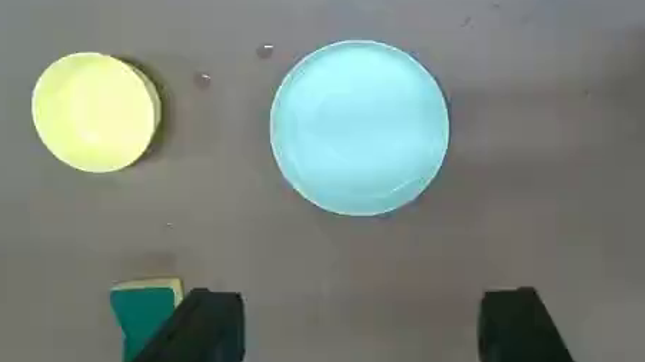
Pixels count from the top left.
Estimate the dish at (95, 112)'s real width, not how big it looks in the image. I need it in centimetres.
12.1 centimetres

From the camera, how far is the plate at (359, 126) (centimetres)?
58.4 centimetres

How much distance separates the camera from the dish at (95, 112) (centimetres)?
57.3 centimetres

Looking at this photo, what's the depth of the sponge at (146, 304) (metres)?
0.593 metres

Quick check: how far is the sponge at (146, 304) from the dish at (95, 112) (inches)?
8.3 inches

